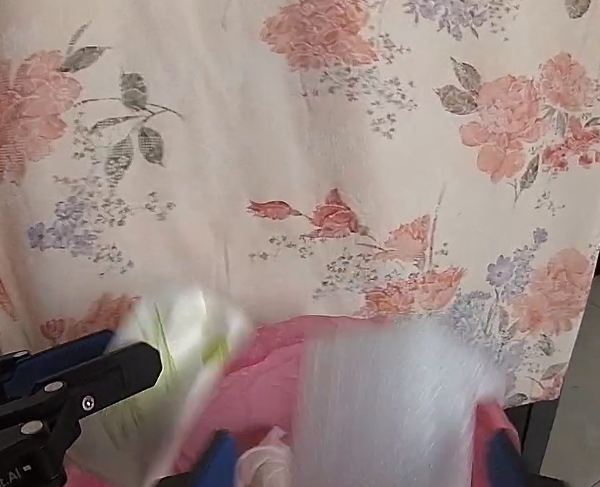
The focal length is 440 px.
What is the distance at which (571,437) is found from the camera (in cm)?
89.8

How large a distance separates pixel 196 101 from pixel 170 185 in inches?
2.64

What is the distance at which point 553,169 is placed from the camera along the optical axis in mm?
419

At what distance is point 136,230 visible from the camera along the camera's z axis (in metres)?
0.33

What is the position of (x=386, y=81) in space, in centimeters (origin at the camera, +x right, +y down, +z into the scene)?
(6.5, -13.2, 33.2)

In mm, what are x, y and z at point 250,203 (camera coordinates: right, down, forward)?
(-40, -33, 352)

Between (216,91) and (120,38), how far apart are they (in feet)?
0.29

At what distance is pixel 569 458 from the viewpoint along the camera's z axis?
33.10 inches

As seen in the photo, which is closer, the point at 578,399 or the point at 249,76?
the point at 249,76

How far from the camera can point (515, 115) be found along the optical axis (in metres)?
0.39

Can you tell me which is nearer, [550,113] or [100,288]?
[100,288]

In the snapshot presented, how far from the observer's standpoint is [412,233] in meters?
0.38

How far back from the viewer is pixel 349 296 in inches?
15.42

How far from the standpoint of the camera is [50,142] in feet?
0.87

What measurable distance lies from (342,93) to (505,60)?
17.5 cm

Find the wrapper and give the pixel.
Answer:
(189, 343)

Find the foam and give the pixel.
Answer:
[379,469]

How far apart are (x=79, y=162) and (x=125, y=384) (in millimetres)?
197
